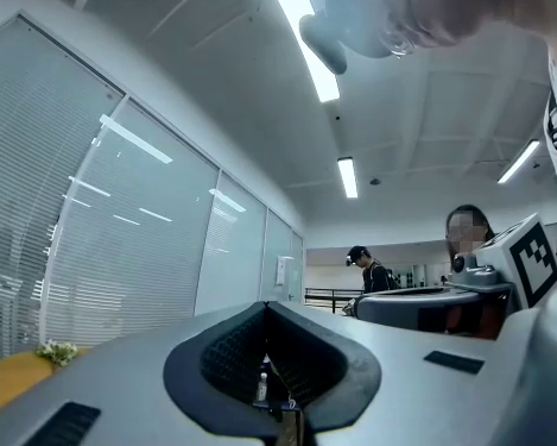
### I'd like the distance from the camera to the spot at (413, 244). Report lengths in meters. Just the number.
4.089

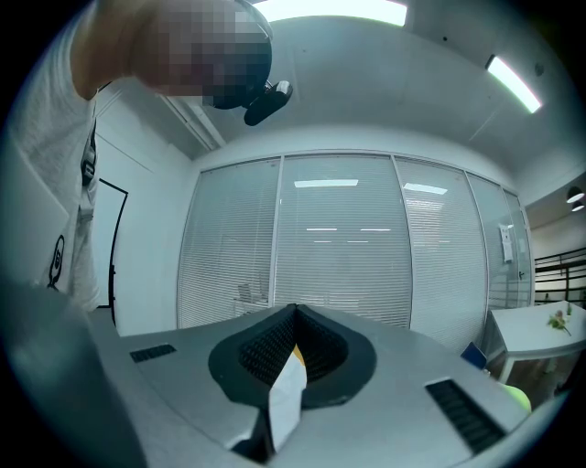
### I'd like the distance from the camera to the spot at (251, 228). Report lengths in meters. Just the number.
1.190

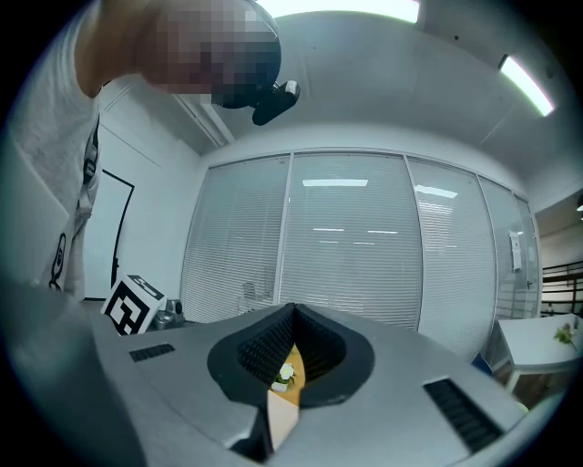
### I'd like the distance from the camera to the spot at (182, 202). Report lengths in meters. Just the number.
1.462

